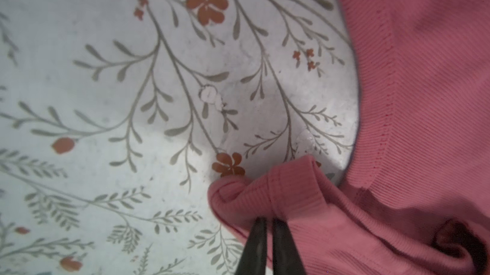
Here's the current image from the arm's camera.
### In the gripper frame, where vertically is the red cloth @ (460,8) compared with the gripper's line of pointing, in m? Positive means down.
-0.086

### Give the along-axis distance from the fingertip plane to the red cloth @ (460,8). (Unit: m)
0.036

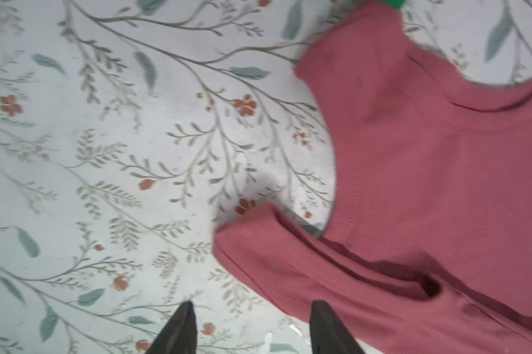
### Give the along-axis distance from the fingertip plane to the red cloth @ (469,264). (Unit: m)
0.106

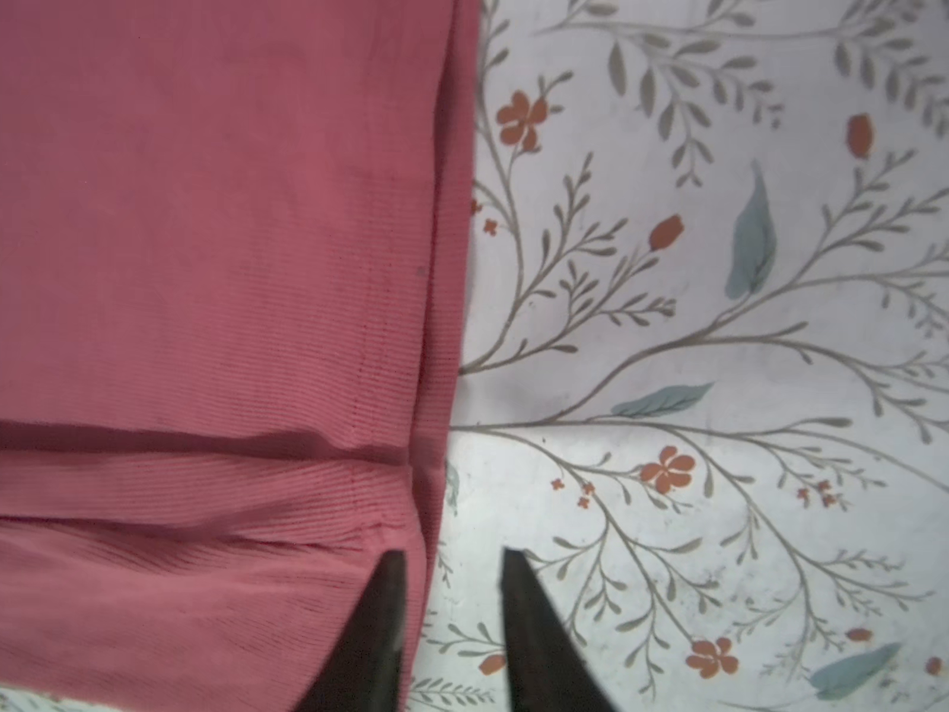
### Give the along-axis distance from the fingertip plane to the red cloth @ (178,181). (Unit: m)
0.055

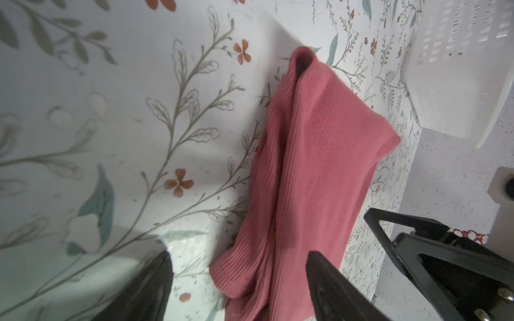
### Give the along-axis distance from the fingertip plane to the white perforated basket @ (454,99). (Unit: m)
0.222

